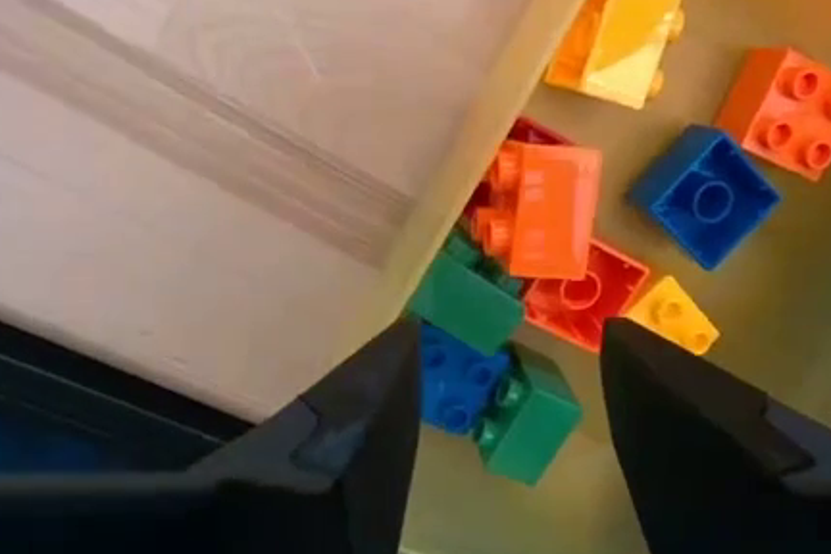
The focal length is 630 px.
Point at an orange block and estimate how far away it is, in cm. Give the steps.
Position in the image: (791, 108)
Edges: (766, 159), (814, 63)
Apparent size = √((814 − 766)² + (159 − 63)²) = 107 px
Actual size ≈ 3.0 cm
Distance = focal length × actual size / apparent size = 630 × 3.0 / 107 = 17.7 cm
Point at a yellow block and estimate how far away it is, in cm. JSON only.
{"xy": [624, 29], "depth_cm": 15.8}
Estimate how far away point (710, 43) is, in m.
0.196
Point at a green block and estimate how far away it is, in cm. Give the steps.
Position in the image: (533, 414)
Edges: (495, 404), (566, 437)
Apparent size = √((566 − 495)² + (437 − 404)²) = 78 px
Actual size ≈ 2.4 cm
Distance = focal length × actual size / apparent size = 630 × 2.4 / 78 = 19.4 cm
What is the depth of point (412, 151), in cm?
19.4
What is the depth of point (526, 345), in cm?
21.4
